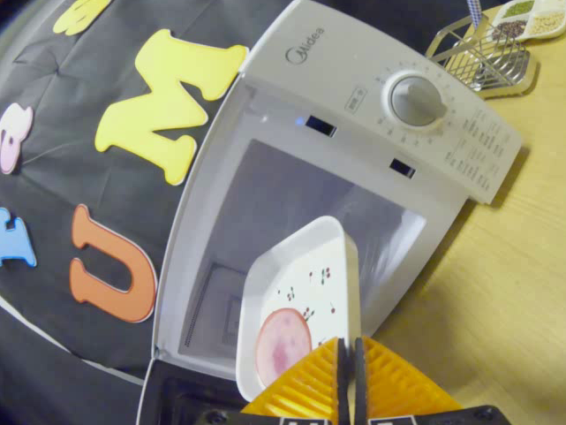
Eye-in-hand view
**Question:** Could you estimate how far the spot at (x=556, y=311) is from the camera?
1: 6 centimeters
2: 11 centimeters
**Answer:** 2

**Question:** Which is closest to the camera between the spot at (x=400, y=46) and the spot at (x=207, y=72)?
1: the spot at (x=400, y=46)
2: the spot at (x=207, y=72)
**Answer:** 1

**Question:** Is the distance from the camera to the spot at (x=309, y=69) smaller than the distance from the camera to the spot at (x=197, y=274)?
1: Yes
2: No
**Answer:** 1

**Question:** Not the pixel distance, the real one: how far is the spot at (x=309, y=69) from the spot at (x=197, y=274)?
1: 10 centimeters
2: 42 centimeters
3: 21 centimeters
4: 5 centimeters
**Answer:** 3

